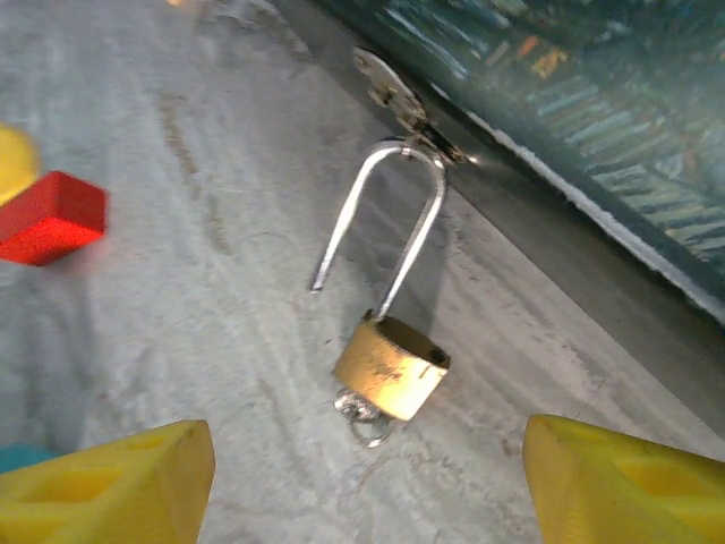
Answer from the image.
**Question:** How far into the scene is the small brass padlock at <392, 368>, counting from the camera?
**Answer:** roughly 13.3 cm

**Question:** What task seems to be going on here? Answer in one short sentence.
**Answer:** The gripper seems to be working on an open padlock hanging from a latch.

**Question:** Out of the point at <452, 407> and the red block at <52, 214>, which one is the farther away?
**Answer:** the red block at <52, 214>

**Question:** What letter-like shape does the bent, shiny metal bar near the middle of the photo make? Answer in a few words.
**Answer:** A long U shape

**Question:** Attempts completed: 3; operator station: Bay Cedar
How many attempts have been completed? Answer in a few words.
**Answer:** 3 attempts

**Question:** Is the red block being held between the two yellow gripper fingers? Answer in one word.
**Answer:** No

